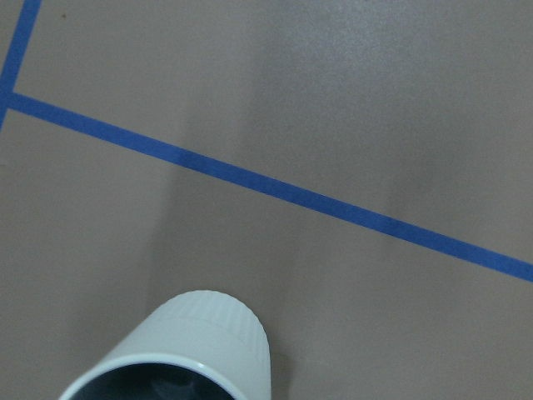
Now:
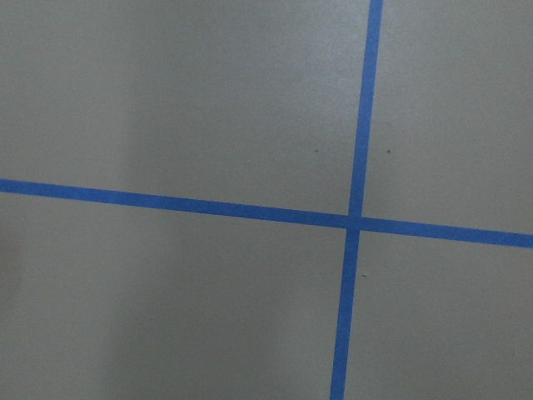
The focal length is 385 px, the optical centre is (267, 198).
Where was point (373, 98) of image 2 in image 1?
out of view
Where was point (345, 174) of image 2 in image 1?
[3, 34]
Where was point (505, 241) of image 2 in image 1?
[182, 160]
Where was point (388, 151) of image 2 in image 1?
[63, 15]
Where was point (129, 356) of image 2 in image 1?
out of view
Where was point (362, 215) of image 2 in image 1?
[14, 90]
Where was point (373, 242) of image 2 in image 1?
[20, 126]
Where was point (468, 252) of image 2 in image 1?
[133, 164]
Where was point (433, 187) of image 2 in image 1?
[109, 73]
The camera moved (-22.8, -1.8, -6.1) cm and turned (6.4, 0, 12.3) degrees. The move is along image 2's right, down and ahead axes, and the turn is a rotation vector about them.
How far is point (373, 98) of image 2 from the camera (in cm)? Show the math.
Same point in image 1: out of view, so can't triangulate
Estimated depth ≈ 29.7 cm
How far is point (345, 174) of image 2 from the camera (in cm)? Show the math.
Same point in image 1: (3, 34)
Lens distortion: small
With the camera's turn undone = (3, 34) rotated by (-6.4, 0, -12.3) degrees = (-12, 139)
Parallax in x = -12 - 345 = -357 px
Pixels from centre = -12 - 267 = -279 px
Depth = (focal length · move right - pixels from centre · move ahead) / parallax = (385 · (-22.8) - (-279) · (-6.1)) / (-357) = (-8778 - 1701.9) / (-357) = -10479.9 / (-357) = 29.4 cm
